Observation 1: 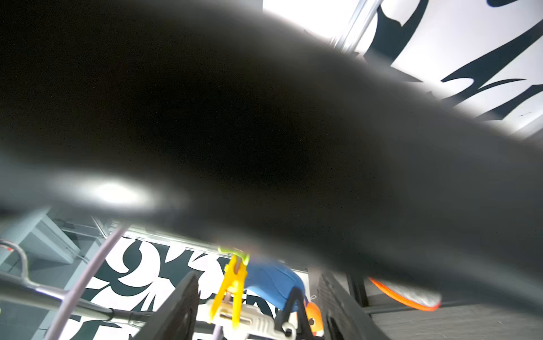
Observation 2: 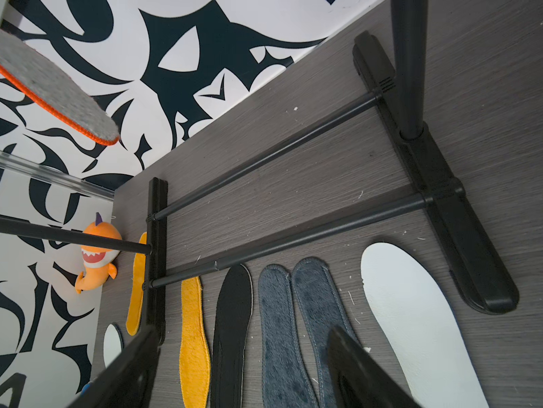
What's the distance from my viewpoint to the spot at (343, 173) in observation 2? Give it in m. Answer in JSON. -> {"result_m": 0.371}
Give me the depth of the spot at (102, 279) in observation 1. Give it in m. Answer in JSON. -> {"result_m": 0.718}
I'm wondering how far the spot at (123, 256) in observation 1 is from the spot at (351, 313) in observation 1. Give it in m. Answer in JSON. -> {"result_m": 0.971}
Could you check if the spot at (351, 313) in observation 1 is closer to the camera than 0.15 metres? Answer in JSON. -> {"result": true}
